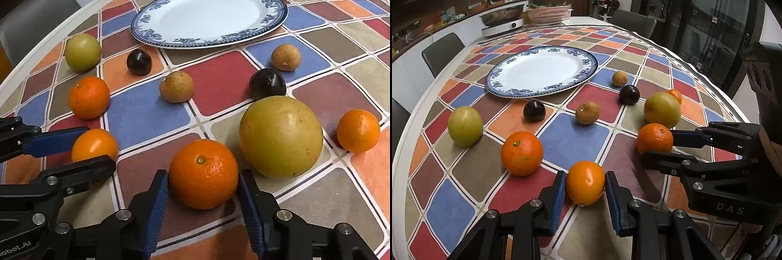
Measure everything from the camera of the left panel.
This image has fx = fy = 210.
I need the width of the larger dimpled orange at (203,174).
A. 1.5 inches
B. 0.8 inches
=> A
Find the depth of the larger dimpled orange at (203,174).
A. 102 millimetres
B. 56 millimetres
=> A
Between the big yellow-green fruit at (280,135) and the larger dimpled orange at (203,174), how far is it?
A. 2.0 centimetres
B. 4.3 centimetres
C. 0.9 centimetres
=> B
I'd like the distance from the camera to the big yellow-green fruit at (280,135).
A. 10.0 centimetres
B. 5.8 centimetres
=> A
